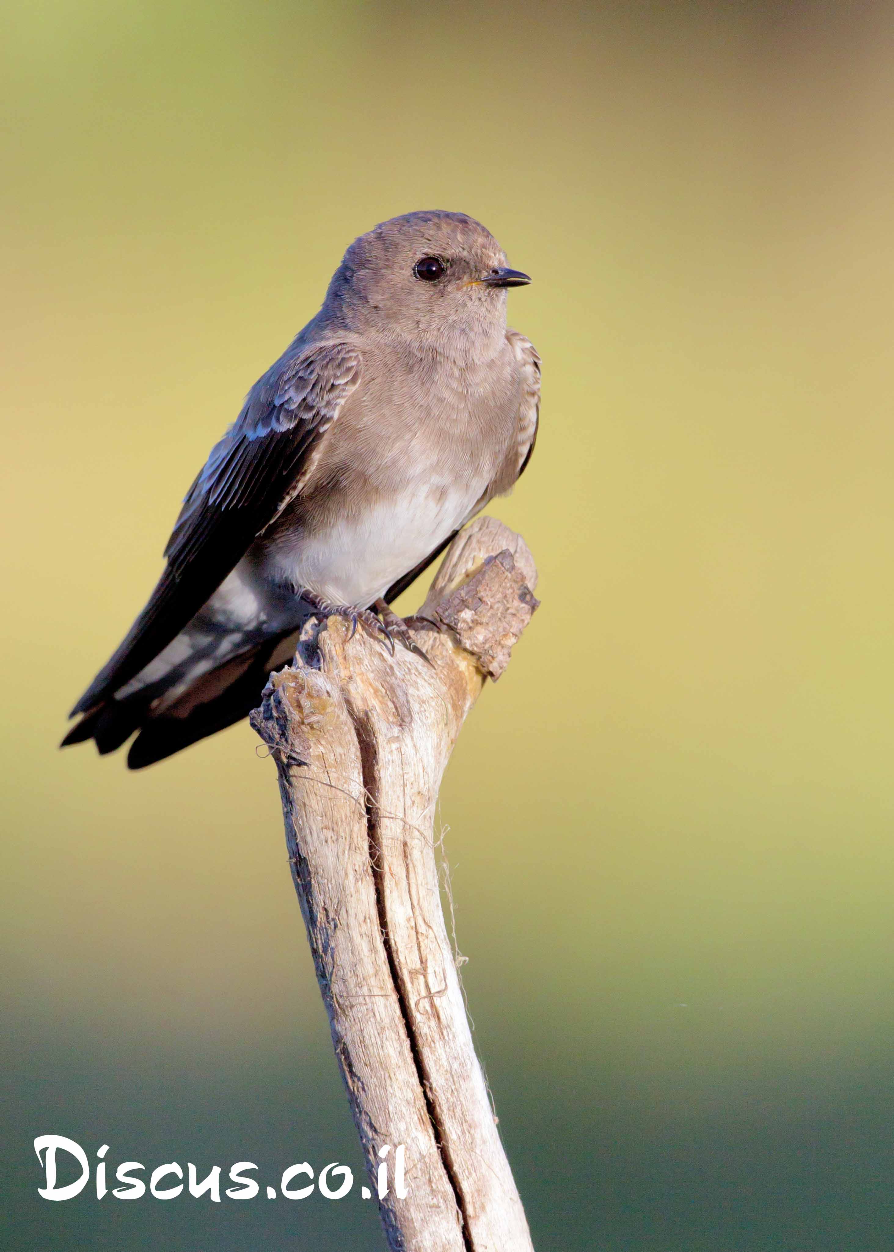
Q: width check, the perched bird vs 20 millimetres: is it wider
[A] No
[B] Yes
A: B
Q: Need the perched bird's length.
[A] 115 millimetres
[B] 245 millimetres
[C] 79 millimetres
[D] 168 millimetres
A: A
